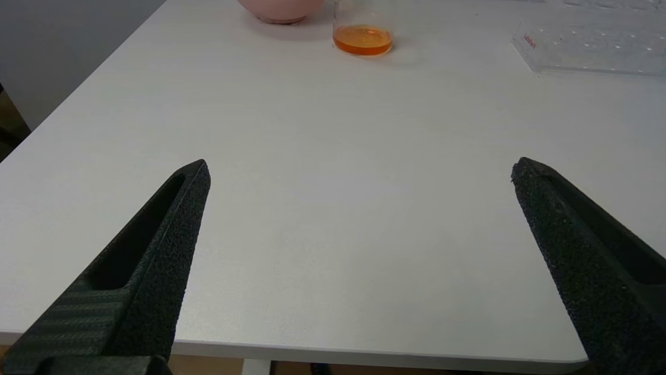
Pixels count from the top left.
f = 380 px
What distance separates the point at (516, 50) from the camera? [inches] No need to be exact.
Looks like 19 in.
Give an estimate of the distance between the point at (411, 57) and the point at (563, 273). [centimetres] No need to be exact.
Estimated: 40 cm.
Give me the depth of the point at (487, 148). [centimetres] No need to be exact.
It's 34 cm away.
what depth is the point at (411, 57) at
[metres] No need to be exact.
Maybe 0.45 m.
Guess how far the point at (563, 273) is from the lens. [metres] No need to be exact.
That's 0.09 m.
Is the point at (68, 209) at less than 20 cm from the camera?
no
